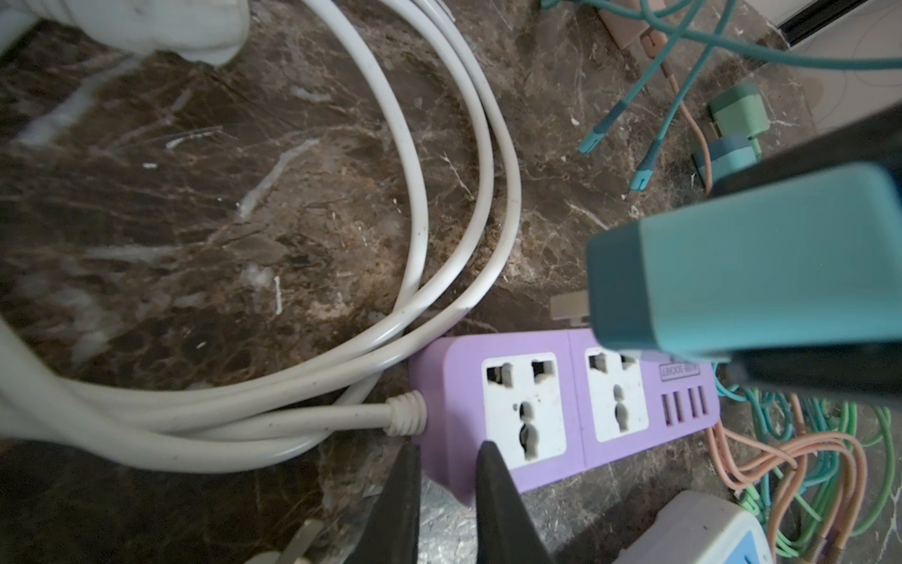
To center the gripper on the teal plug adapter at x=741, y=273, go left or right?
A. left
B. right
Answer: B
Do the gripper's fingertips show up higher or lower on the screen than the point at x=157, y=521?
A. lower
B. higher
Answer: B
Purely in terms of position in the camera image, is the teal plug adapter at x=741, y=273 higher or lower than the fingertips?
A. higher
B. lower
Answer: A
